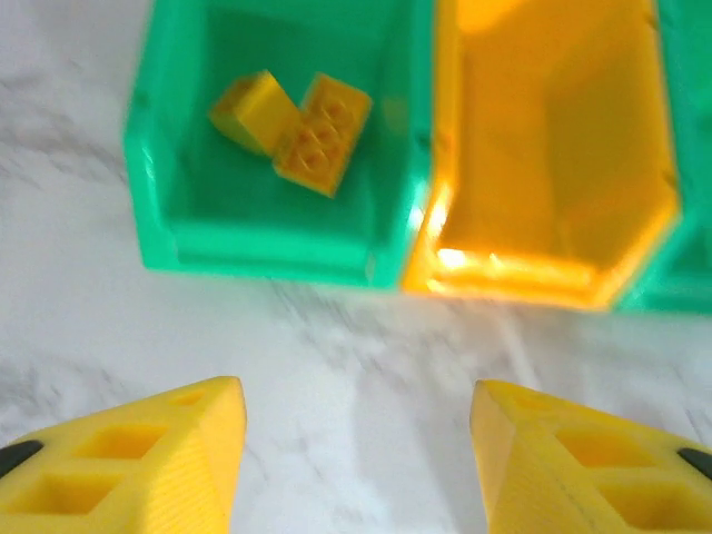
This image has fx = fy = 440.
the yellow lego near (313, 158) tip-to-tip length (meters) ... 0.06
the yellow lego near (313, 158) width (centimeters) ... 3
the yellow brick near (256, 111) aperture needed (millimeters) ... 38
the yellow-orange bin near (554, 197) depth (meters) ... 0.28
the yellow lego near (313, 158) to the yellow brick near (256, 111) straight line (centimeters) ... 4
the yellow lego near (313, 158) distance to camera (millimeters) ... 230
